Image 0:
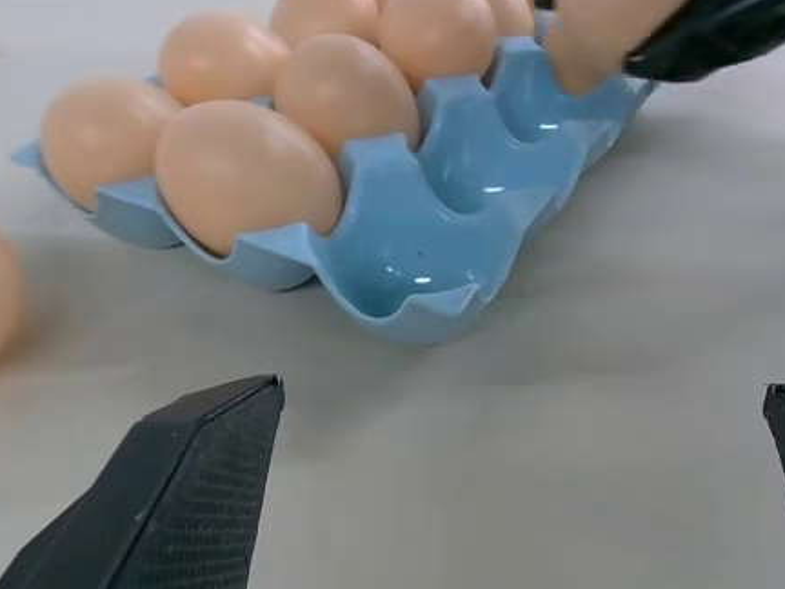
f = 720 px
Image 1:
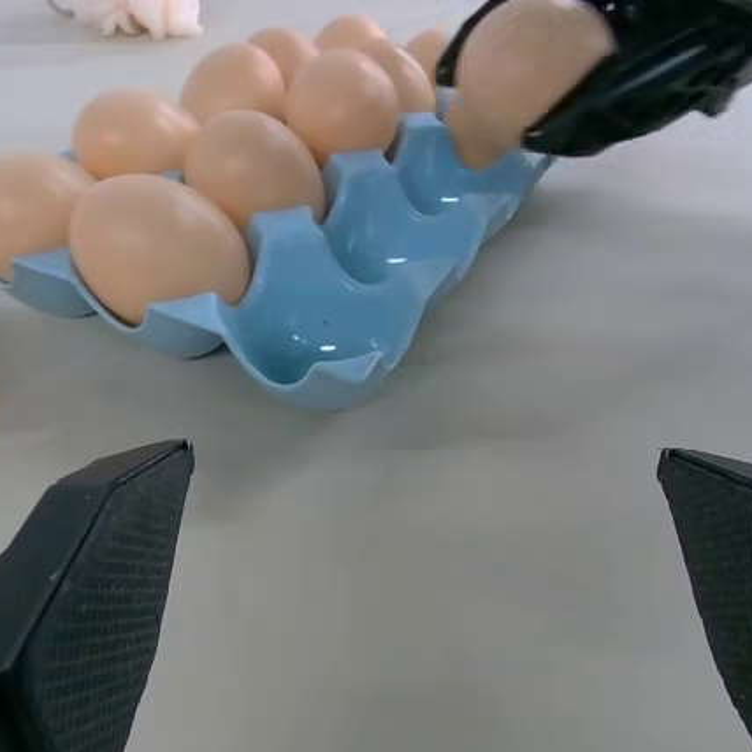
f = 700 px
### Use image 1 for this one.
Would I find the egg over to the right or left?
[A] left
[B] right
A

